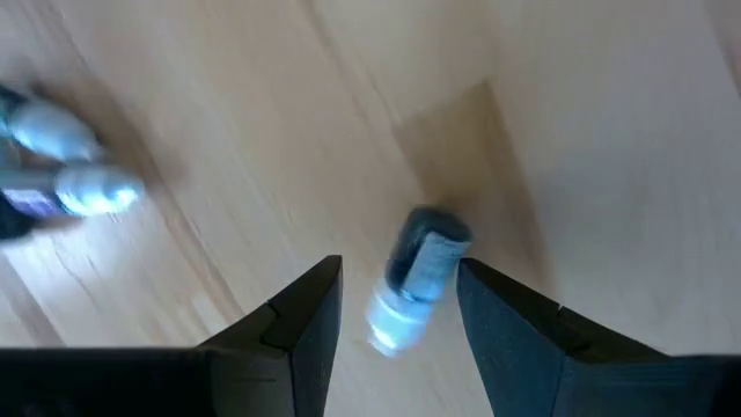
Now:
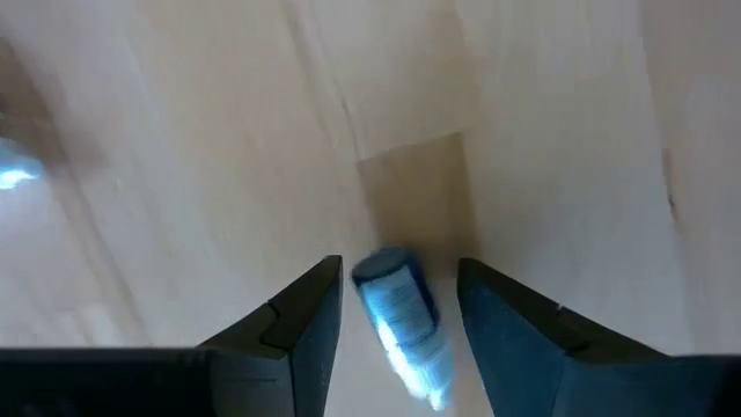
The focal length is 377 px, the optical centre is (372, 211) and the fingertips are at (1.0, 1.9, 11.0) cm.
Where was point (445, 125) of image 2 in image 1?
[469, 77]
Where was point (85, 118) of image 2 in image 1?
[168, 141]
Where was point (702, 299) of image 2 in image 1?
out of view
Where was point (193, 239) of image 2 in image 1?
[267, 228]
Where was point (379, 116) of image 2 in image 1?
[406, 83]
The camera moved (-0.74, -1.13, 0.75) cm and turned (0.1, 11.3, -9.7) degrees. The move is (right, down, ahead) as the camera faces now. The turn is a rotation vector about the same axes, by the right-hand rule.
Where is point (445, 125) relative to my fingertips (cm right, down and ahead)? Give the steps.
Same point in image 1: (469, 77)
Lens distortion: small
With the camera's turn undone = (469, 77) rotated by (-0.1, -11.3, 9.7) degrees = (413, 94)
Parallax in x = 413 - 445 = -32 px
Pixels from centre = 413 - 372 = 41 px
Depth = (focal length * move right - pixels from centre * move ahead) / parallax = (377 * (-0.74) - 41 * 0.75) / (-32) = (-278.98 - 30.75) / (-32) = -309.73 / (-32) = 9.7 cm
Right of the camera = (x - centre x) * depth / focal length = (445 - 372) * 9.7 / 377 = 1.9 cm
Down from the camera = (y - centre y) * depth / focal length = (125 - 211) * 9.7 / 377 = -2.2 cm
From the fingertips = (right, down, depth) - fingertips = (1.9, -2.2, 9.7) - (1.0, 1.9, 11.0) = (0.9, -4.1, -1.3) cm
If I closed now, would that point be between the fingertips? no
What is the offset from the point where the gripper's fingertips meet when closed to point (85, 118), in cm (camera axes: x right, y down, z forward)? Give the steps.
Same point in image 1: (168, 141)
Lens distortion: small
With the camera's turn undone = (168, 141) rotated by (-0.1, -11.3, 9.7) degrees = (77, 87)
Parallax in y = 87 - 118 = -31 px
Pixels from centre = 87 - 211 = -124 px
Depth = (focal length * move down - pixels from centre * move ahead) / parallax = (377 * (-1.13) - (-124) * 0.75) / (-31) = (-426.01 - (-93)) / (-31) = -333.01 / (-31) = 10.7 cm
Right of the camera ≈ -8.3 cm
Down from the camera ≈ -2.7 cm
From the fingertips = (right, down, depth) - fingertips = (-8.3, -2.7, 10.7) - (1.0, 1.9, 11.0) = (-9.3, -4.6, -0.3) cm
If I closed now, would that point be between the fingertips? no
